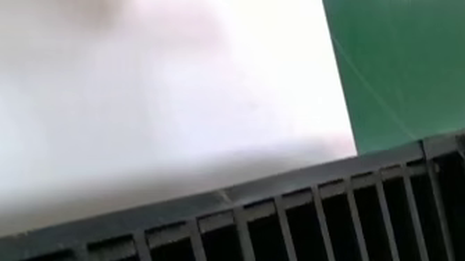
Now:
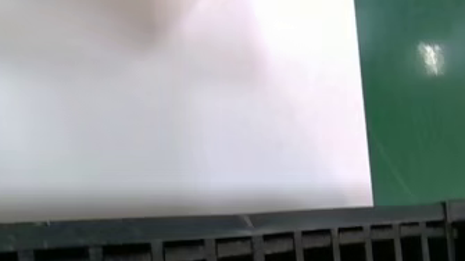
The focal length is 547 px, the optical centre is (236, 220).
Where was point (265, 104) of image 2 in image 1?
[232, 66]
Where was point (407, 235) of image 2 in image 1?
[389, 178]
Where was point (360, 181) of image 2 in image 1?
[339, 126]
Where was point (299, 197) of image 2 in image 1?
[279, 154]
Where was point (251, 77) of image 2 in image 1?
[213, 40]
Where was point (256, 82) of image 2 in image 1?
[218, 45]
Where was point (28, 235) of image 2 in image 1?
[8, 248]
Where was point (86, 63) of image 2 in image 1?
[43, 56]
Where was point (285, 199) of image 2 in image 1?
[265, 158]
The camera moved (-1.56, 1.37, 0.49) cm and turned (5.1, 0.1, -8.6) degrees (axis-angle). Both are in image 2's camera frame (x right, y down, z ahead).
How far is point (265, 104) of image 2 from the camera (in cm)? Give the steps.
In image 1: (232, 66)
Lens distortion: small
With the camera's turn undone = (232, 66) rotated by (-5.1, -0.1, 8.6) degrees = (250, 118)
Shift in x = 250 - 265 = -15 px
Pixels from centre = 250 - 236 = 14 px
Depth = (focal length * move right - pixels from centre * move ahead) / shift = (547 * (-1.56) - 14 * 0.49) / (-15) = (-853.32 - 6.86) / (-15) = -860.18 / (-15) = 57.3 cm
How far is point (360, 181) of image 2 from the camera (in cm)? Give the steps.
In image 1: (339, 126)
Lens distortion: small
With the camera's turn undone = (339, 126) rotated by (-5.1, -0.1, 8.6) degrees = (346, 191)
Shift in x = 346 - 360 = -14 px
Pixels from centre = 346 - 236 = 110 px
Depth = (focal length * move right - pixels from centre * move ahead) / shift = (547 * (-1.56) - 110 * 0.49) / (-14) = (-853.32 - 53.9) / (-14) = -907.22 / (-14) = 64.8 cm
